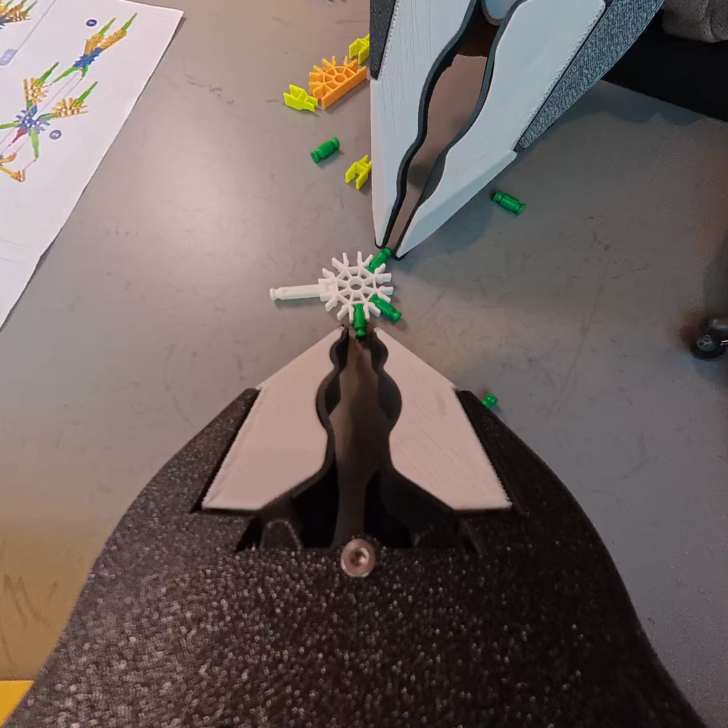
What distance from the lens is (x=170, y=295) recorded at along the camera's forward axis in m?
0.158

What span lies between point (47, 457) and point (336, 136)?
0.224 metres

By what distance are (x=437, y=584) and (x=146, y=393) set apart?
0.152 m

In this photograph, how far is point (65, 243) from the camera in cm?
16.2

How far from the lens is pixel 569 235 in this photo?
172 mm

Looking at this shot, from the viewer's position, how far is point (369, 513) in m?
0.136

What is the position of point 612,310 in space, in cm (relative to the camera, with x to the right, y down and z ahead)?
(13.2, -2.8, 16.2)

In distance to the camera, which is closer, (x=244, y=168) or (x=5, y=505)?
(x=5, y=505)

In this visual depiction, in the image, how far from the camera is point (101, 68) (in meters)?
0.190

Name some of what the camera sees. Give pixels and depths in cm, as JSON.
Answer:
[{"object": "white snowflake connector", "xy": [355, 284], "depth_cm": 16.0}]

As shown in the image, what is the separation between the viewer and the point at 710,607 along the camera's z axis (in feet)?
0.427

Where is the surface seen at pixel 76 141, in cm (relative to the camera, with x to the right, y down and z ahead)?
(-16.6, -12.9, 17.7)

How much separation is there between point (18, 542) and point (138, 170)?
19.2cm

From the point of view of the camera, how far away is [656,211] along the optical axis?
0.582 ft

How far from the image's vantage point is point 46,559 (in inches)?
5.03

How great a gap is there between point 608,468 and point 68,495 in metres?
0.244

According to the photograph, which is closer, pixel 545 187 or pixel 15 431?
pixel 15 431
